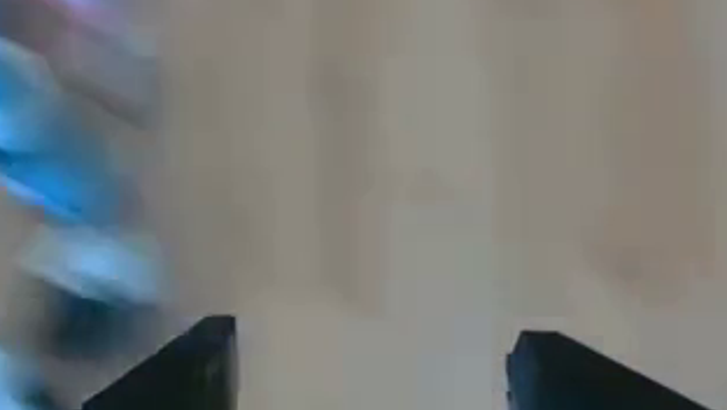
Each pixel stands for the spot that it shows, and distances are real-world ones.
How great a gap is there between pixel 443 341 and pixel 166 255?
0.112m

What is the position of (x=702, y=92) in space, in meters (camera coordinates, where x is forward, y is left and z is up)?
(0.329, -0.142, 0.047)

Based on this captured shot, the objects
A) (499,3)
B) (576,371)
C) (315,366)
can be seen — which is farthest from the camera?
(499,3)

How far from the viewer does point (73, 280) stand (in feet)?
0.934

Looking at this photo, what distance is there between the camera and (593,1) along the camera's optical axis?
0.340 metres

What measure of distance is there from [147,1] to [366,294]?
6.30 inches

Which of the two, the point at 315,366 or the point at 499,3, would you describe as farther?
the point at 499,3

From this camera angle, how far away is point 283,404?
27.6cm

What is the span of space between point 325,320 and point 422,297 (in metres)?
0.039

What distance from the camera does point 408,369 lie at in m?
0.284

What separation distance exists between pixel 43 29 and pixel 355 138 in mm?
144

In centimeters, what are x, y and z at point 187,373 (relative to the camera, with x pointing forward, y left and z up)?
(8.2, 2.0, -1.9)

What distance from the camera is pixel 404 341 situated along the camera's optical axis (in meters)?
0.287

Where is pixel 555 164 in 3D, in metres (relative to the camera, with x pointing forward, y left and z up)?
(0.314, -0.078, 0.016)

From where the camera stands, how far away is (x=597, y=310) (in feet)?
0.972

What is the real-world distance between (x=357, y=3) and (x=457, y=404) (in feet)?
0.572

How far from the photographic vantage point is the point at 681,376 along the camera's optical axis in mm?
290

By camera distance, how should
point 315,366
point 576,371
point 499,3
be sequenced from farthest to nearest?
point 499,3, point 315,366, point 576,371

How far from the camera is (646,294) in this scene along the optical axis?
0.299 m

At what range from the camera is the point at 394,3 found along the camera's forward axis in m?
0.334

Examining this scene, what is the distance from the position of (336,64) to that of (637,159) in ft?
0.427

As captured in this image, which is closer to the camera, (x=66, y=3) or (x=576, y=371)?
(x=576, y=371)
